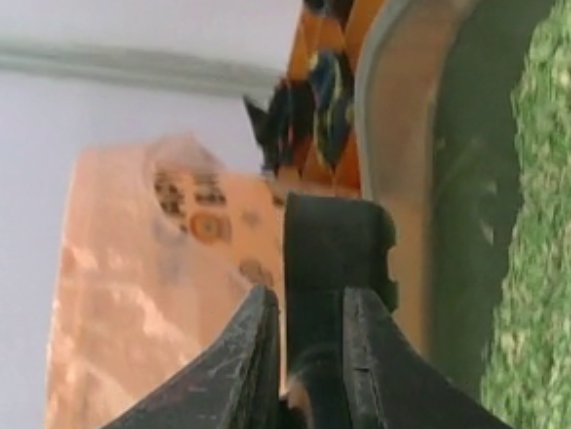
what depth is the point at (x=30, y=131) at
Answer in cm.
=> It's 99.9 centimeters away.
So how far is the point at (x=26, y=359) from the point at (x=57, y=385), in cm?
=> Close to 52.7 centimeters.
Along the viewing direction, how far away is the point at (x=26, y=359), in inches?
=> Estimated at 36.0 inches.
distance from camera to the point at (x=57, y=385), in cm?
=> The point at (x=57, y=385) sits about 42.3 centimeters away.
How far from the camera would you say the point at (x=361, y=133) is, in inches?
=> The point at (x=361, y=133) sits about 14.3 inches away.
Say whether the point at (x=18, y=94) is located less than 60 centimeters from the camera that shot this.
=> No
